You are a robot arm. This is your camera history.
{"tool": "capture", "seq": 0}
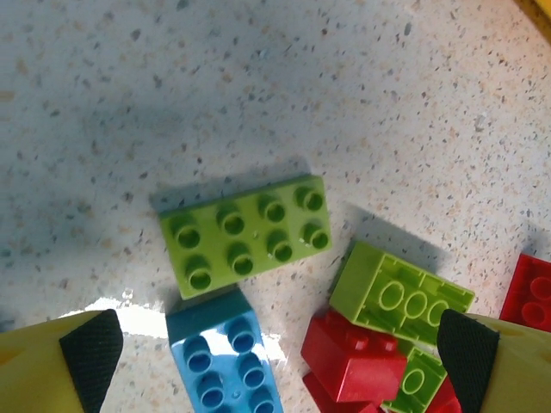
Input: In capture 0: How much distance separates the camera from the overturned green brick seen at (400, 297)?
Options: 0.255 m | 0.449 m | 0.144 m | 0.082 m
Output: 0.144 m
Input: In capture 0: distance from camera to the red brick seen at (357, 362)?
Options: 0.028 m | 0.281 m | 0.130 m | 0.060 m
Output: 0.130 m
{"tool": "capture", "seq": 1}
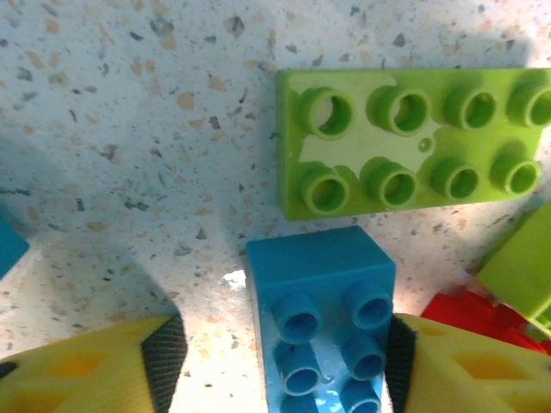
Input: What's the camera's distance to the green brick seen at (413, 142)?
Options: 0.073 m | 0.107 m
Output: 0.073 m
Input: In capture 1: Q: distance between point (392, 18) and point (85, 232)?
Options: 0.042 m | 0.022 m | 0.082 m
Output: 0.082 m
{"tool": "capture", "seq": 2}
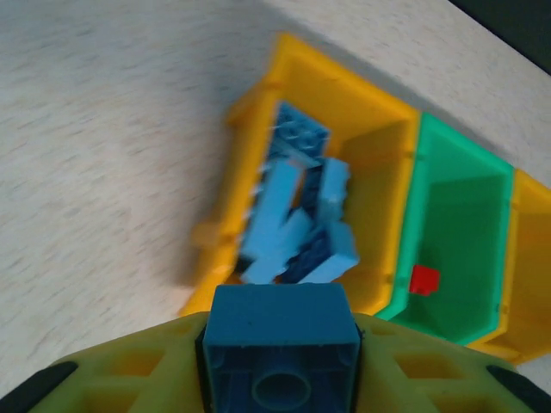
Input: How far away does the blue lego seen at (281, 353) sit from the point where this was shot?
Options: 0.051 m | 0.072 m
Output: 0.072 m
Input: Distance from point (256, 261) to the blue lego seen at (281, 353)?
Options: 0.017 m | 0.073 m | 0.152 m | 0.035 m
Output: 0.152 m
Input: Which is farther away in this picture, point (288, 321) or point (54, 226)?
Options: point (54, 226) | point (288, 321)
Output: point (54, 226)
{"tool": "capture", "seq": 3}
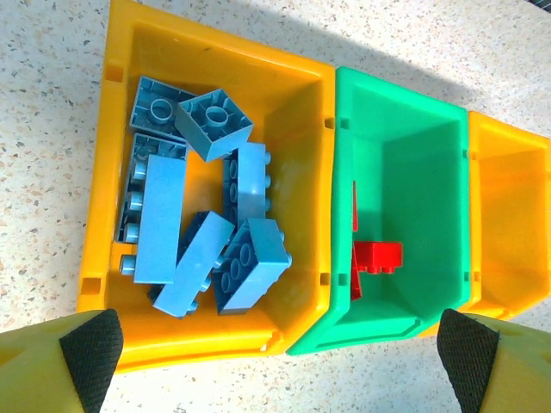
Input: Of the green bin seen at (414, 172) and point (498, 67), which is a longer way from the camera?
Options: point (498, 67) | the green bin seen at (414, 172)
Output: point (498, 67)
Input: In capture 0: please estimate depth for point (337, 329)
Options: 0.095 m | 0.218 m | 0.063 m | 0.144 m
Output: 0.144 m
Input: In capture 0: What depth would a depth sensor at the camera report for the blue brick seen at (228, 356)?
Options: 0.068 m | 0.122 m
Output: 0.122 m
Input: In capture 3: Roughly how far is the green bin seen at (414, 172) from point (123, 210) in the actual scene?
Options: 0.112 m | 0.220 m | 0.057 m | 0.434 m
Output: 0.220 m
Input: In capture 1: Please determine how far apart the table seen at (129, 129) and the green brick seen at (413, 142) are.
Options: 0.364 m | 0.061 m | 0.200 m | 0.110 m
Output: 0.061 m
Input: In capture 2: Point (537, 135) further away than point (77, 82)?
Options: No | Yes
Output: Yes
